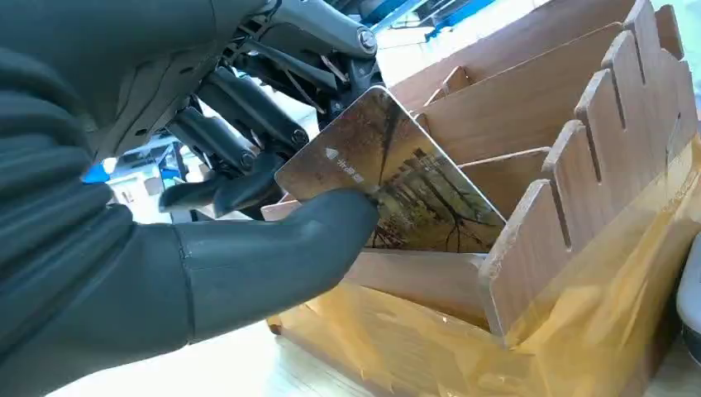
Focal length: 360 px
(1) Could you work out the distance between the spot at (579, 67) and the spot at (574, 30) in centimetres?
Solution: 4.8 centimeters
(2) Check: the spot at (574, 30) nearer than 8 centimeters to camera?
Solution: no
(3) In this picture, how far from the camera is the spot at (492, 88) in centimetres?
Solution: 17.3 centimeters
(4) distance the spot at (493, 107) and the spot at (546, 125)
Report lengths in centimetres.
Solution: 2.6 centimeters
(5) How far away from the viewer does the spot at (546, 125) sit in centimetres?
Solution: 16.2 centimeters
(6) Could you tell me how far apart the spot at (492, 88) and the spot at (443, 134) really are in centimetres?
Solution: 3.5 centimeters
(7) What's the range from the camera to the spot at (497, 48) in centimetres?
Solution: 20.8 centimeters
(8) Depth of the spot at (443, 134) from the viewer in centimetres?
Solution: 19.8 centimeters
